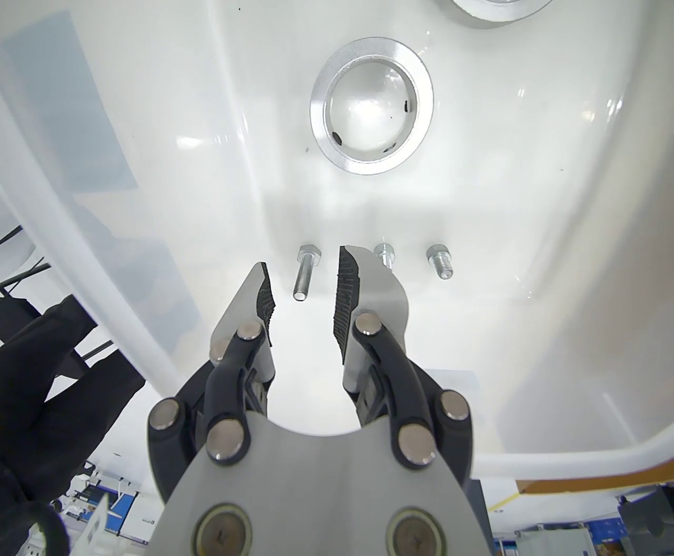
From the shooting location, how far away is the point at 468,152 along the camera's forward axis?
0.384ft

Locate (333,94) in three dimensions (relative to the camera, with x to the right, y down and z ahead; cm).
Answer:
(0.4, -7.6, 10.9)

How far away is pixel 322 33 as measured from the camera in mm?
98

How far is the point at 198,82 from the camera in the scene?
0.365 feet

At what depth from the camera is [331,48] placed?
10.0 centimetres

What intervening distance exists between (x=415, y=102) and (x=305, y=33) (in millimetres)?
52

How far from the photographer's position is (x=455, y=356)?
0.682 ft

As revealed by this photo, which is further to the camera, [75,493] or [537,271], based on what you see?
[75,493]

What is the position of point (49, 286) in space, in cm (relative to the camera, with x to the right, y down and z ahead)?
(-160.1, 10.1, 141.8)

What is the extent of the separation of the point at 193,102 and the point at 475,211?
15.1 cm

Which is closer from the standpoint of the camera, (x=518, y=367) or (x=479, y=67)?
(x=479, y=67)

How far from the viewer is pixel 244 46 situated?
103 mm

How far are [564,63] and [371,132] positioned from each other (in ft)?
0.274

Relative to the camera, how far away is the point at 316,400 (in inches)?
11.12

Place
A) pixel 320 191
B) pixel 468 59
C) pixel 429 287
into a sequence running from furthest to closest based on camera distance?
pixel 429 287 → pixel 320 191 → pixel 468 59

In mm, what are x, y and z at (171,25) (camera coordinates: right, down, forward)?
(-63, -101, 98)

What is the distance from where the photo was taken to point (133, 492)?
4886mm

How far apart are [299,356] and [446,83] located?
0.219 meters

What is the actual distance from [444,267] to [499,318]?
0.080 meters

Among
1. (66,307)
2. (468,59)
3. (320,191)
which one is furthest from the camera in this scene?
(66,307)

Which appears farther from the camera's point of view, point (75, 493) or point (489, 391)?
point (75, 493)

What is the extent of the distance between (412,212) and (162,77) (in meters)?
0.136

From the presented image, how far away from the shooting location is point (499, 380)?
0.221 meters
